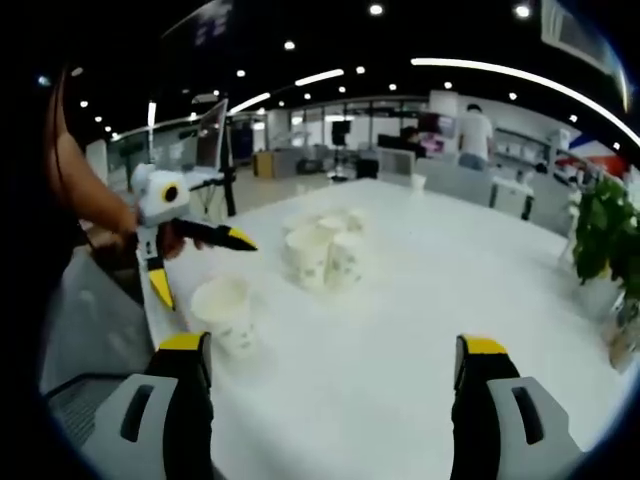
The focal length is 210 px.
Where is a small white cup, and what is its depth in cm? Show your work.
Location: (347, 245)
Opposite edges: (343, 288), (350, 233)
Apparent size = sqrt((350 - 343)^2 + (288 - 233)^2) = 55 px
Actual size: about 9.1 cm
Depth = focal length * actual size / apparent size = 210 * 9.1 / 55 = 34.7 cm
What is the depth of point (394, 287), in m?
0.347
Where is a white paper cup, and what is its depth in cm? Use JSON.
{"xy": [221, 304], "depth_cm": 20.1}
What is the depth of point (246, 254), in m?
0.447
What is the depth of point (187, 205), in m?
0.250
